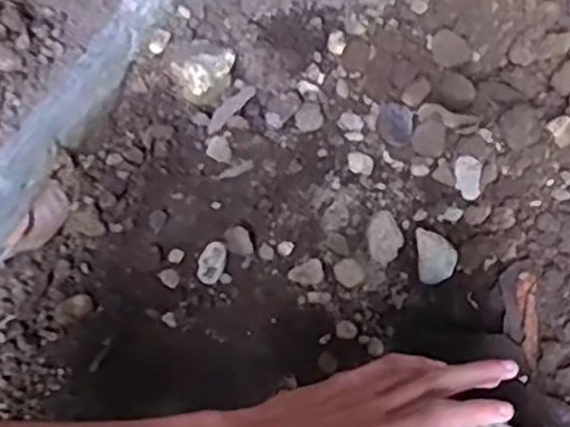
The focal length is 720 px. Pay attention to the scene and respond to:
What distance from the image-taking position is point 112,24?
0.676 metres

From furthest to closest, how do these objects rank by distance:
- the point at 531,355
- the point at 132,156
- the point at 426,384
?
1. the point at 132,156
2. the point at 531,355
3. the point at 426,384

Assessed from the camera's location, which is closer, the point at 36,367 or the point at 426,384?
the point at 426,384

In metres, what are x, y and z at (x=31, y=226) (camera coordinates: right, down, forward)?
(-0.214, 0.013, 0.686)

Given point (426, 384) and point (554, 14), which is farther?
point (554, 14)

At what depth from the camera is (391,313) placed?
2.097 feet

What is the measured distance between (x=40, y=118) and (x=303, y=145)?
0.720 ft

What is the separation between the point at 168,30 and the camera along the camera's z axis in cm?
70.5

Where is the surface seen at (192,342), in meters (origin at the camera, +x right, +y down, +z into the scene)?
(-0.078, 0.113, 0.654)

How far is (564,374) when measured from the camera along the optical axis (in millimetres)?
577

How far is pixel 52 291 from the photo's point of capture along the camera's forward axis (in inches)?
27.38

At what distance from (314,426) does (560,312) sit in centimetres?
28.2

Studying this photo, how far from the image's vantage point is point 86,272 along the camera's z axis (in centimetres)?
69.8

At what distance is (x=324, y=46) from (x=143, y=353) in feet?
1.100

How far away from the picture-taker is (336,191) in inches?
26.17

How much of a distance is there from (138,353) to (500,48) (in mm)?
439

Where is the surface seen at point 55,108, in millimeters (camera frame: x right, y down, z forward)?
(-186, -86, 662)

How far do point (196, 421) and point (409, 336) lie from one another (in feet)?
0.861

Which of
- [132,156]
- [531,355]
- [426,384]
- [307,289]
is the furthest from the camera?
[132,156]

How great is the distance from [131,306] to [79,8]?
262 millimetres

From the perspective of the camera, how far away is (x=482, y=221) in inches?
25.01

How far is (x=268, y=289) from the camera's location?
0.645 m

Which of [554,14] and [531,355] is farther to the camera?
[554,14]
